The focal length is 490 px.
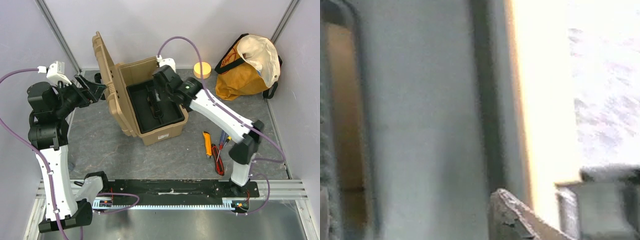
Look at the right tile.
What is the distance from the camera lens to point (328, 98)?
22.6cm

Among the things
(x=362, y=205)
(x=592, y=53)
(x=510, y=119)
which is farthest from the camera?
(x=592, y=53)

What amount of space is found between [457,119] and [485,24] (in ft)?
0.188

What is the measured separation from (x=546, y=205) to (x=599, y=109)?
0.678 feet

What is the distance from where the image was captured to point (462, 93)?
0.278 m

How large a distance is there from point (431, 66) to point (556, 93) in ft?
0.252

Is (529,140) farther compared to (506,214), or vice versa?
(529,140)

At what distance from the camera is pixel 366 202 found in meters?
0.257

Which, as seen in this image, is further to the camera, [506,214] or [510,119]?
[510,119]

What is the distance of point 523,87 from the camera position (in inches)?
9.29

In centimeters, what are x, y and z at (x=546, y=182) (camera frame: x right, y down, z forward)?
(3.1, 3.0, 23.5)

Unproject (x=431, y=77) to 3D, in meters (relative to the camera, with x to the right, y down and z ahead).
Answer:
(-0.028, -0.024, 0.277)

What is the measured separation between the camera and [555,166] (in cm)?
23.7

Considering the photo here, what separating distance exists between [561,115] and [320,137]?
0.116m

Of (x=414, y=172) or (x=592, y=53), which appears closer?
(x=414, y=172)

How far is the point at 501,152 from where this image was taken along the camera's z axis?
241mm

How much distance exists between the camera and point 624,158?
1.393 feet

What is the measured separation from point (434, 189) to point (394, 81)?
66 mm

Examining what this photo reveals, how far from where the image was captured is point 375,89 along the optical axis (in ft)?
0.894

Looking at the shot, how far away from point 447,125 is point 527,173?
6.4 centimetres

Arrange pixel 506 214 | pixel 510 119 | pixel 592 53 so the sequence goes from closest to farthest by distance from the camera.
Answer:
1. pixel 506 214
2. pixel 510 119
3. pixel 592 53

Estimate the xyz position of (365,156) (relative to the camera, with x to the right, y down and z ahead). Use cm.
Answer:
(-6.3, 2.0, 26.0)

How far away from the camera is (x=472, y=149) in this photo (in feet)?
0.909
